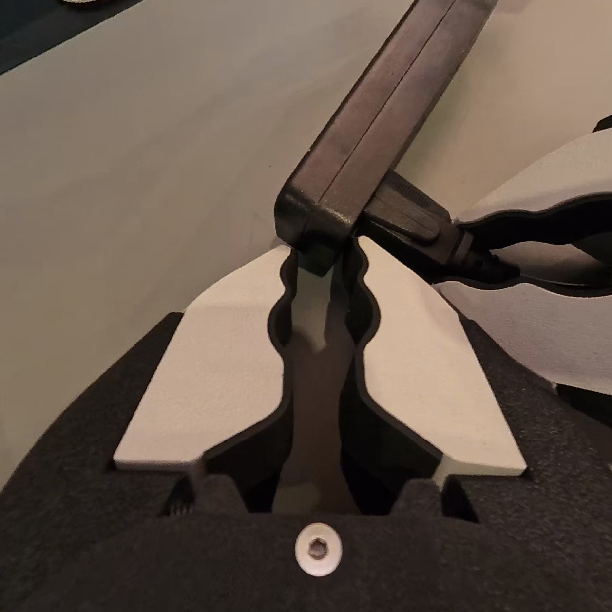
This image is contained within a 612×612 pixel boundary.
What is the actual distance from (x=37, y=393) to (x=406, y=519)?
0.16 metres

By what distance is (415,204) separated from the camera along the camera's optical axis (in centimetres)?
12.3

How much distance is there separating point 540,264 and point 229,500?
13.3 centimetres

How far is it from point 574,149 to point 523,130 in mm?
63

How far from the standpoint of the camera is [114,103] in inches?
7.38

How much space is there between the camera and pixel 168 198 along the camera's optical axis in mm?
172

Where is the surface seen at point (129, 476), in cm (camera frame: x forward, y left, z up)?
(6.5, 2.7, -2.6)

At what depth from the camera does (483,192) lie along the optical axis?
0.487 ft

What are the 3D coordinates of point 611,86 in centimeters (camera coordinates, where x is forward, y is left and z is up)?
(14.8, -12.6, 9.1)

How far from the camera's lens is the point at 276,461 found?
0.08 metres

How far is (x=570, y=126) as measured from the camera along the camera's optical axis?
14.8 cm

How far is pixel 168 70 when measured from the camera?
187mm

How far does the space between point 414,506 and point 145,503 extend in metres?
0.04

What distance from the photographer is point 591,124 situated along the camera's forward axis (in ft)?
0.48

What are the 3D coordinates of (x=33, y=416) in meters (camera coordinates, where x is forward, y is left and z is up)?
(0.160, 0.104, -0.041)

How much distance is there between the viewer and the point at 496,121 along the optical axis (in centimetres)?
15.4
